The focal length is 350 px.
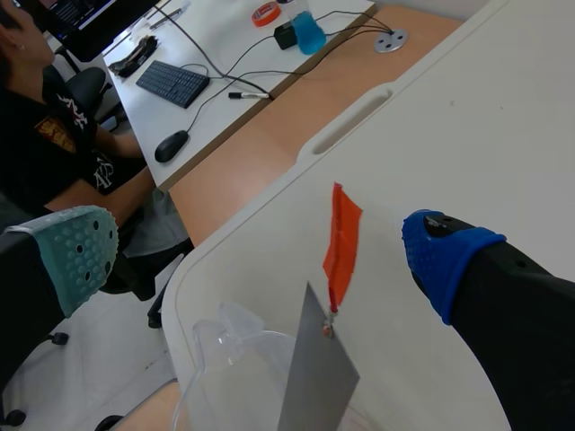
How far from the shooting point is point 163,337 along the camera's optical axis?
1.475 m

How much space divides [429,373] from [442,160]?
6.61 inches

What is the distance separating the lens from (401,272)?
0.857ft

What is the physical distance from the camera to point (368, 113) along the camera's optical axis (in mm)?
380

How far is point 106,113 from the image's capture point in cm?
272.4

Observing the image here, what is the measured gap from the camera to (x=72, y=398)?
151.9 centimetres

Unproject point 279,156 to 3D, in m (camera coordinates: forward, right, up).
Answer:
(0.720, -0.027, 0.116)

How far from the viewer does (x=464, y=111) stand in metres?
0.306

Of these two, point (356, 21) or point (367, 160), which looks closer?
point (367, 160)

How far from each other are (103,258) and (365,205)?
0.233 m

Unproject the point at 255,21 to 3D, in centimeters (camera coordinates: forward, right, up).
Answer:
(104.3, -11.2, 57.6)

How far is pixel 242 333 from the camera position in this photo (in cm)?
29.3

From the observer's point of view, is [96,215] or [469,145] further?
[469,145]

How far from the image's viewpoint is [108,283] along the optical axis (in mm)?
1190

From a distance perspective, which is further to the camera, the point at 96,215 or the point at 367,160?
the point at 367,160

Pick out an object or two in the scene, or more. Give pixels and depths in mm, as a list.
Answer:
- plate (316, 382): 145 mm
- person (40, 135): 833 mm
- keyboard (172, 83): 1075 mm

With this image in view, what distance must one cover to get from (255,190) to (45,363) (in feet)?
5.648

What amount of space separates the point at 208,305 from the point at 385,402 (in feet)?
0.561
